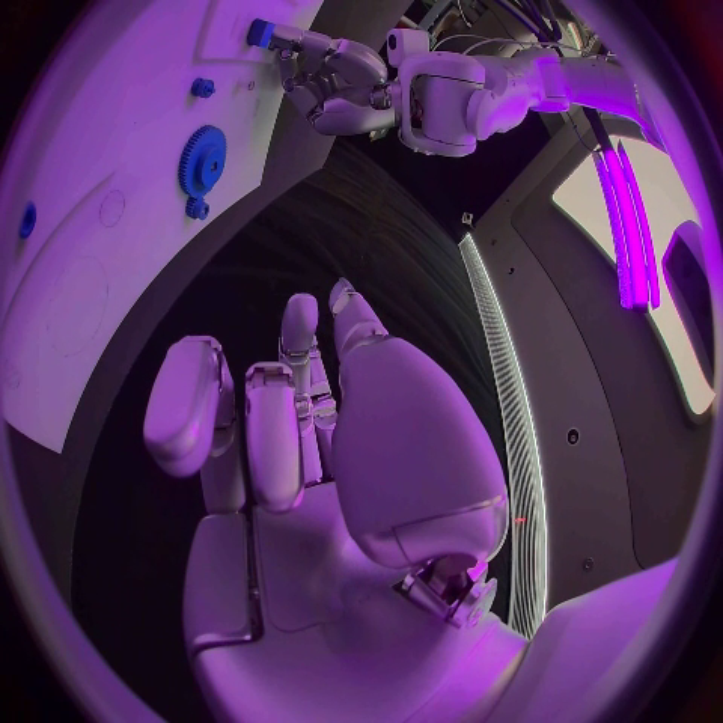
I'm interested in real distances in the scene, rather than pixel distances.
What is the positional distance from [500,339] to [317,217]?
163.9 centimetres

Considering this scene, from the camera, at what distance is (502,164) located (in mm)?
1741

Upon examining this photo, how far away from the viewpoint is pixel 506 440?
3.828 feet

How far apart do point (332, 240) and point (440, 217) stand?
2222mm

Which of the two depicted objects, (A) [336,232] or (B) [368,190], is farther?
(B) [368,190]

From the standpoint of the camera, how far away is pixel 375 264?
3.881 feet

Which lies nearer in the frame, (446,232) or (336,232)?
(336,232)

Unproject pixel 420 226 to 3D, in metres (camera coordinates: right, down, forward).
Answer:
(0.673, -1.122, 1.871)

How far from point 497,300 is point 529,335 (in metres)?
0.508

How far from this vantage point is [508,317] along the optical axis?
1.553 m

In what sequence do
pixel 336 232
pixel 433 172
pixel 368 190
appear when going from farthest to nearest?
1. pixel 433 172
2. pixel 368 190
3. pixel 336 232

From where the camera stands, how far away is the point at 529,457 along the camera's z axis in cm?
100.6

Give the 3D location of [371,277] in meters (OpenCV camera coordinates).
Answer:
(0.087, -0.382, 1.115)

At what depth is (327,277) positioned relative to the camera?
947mm

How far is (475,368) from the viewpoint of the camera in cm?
136.9

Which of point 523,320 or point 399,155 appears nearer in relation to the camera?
point 523,320

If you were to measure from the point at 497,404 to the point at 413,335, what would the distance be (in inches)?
36.27

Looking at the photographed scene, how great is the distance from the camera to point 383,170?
6.852 feet

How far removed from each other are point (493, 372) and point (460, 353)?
47.6cm

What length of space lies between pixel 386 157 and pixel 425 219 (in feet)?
2.823

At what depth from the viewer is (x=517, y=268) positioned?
5.170 feet

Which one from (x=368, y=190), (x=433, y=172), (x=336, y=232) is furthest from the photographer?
(x=433, y=172)

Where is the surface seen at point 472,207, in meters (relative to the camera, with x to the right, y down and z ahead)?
(1.638, -1.750, 2.278)
